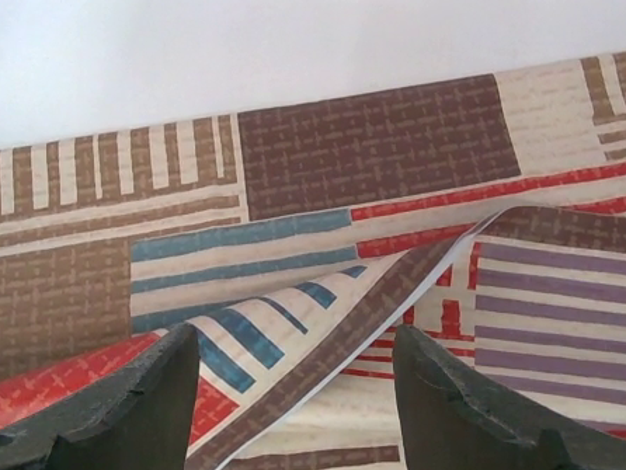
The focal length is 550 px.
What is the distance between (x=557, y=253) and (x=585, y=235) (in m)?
0.022

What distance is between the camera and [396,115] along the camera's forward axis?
394mm

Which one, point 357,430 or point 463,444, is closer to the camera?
point 463,444

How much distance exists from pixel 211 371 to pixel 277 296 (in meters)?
0.054

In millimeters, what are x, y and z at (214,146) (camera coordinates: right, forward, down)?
(-71, 396, -63)

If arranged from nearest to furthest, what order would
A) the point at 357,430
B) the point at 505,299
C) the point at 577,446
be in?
the point at 577,446, the point at 357,430, the point at 505,299

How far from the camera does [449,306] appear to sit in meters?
0.337

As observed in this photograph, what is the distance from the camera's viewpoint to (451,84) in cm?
39.9

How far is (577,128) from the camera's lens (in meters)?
0.382

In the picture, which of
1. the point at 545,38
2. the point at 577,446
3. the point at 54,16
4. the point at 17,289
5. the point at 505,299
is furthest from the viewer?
the point at 54,16

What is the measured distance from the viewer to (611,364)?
31.5 cm

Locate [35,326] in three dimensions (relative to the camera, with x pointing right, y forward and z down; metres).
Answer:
(-0.183, 0.352, 0.060)

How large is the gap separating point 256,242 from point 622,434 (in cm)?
24.5

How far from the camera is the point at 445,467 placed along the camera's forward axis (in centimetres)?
9.5

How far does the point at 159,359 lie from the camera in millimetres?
111

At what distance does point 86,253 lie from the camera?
1.221 ft

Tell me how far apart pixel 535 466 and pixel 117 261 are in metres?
0.345

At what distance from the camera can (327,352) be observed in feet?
0.965

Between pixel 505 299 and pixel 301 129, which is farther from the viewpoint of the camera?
pixel 301 129

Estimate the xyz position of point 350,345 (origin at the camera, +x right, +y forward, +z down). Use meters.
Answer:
(0.020, 0.296, 0.061)

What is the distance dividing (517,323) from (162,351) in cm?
26.5

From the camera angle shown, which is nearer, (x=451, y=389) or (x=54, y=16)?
(x=451, y=389)

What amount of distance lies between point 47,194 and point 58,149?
3.6 cm
